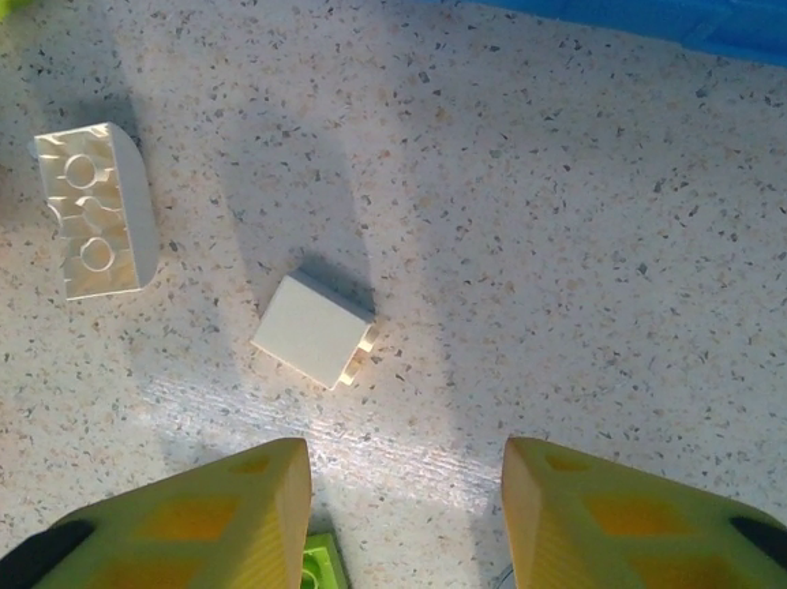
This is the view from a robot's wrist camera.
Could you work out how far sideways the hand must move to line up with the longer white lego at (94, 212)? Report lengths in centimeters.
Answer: left: 11.8
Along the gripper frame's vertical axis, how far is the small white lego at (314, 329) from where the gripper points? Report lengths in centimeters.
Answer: down: 4.0
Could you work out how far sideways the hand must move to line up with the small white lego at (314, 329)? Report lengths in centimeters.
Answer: left: 3.4
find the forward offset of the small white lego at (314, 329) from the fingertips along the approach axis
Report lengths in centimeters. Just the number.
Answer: 10.5
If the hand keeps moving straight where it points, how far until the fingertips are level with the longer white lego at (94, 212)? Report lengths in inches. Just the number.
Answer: 4.8
